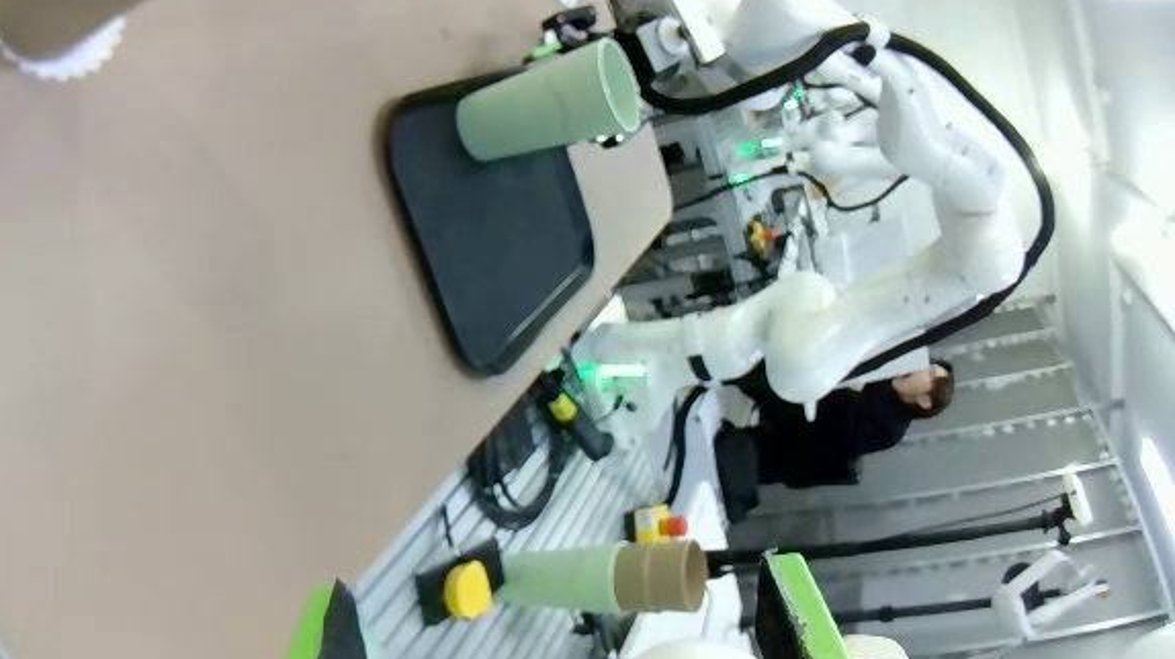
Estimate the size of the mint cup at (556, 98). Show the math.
Actual span ≈ 17.5 cm
Edge pixels: (456, 121), (636, 80)
Span in pixels = √((636 − 456)² + (121 − 80)²) = 185 px
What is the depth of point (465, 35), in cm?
74.3
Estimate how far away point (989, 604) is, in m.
1.234
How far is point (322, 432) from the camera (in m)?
0.493
